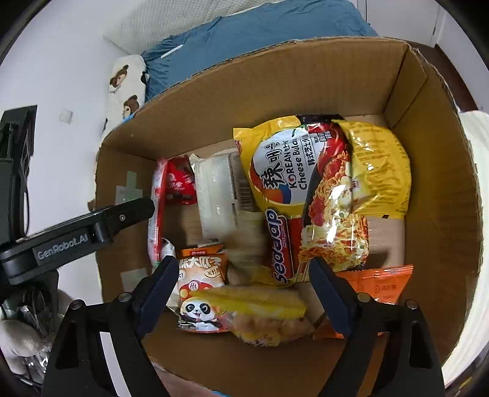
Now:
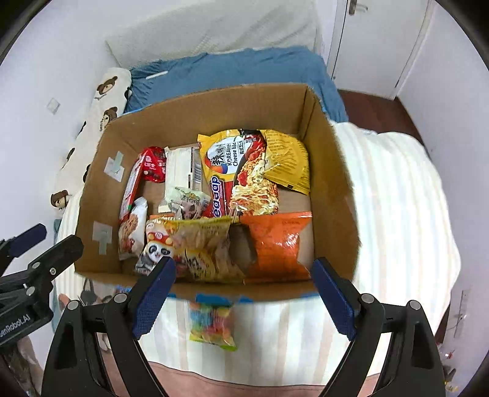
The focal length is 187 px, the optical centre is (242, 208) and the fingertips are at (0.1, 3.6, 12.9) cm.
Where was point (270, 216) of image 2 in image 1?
[358, 274]
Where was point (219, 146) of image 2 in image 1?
[271, 148]
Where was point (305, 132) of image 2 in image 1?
[399, 119]
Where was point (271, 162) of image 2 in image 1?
[365, 187]
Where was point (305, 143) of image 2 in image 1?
[401, 138]
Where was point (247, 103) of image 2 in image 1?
[304, 74]
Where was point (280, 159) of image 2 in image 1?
[378, 181]
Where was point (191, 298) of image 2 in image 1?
out of view
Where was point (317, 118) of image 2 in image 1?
[430, 102]
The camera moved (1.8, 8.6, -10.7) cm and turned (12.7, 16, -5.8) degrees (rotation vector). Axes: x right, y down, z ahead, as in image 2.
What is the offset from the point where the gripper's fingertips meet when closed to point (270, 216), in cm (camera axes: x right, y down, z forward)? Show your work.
Same point in image 1: (358, 274)
Lens distortion: too large to triangulate
Depth ≈ 24.2 cm
Right of the camera = (x - centre x) * depth / focal length = (270 - 242) * 24.2 / 187 = 3.6 cm
Down from the camera = (y - centre y) * depth / focal length = (216 - 208) * 24.2 / 187 = 1.0 cm
From the fingertips = (right, down, depth) - fingertips = (3.6, 1.0, 24.2) - (0.1, 3.6, 12.9) = (3.5, -2.6, 11.3) cm
Between the fingers? no
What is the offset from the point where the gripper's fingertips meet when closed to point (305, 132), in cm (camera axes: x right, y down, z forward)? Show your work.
Same point in image 1: (399, 119)
Lens distortion: too large to triangulate
Depth ≈ 28.0 cm
Right of the camera ≈ 10.4 cm
Down from the camera ≈ -12.7 cm
From the fingertips = (right, down, depth) - fingertips = (10.4, -12.7, 28.0) - (0.1, 3.6, 12.9) = (10.3, -16.3, 15.1) cm
Between the fingers? no
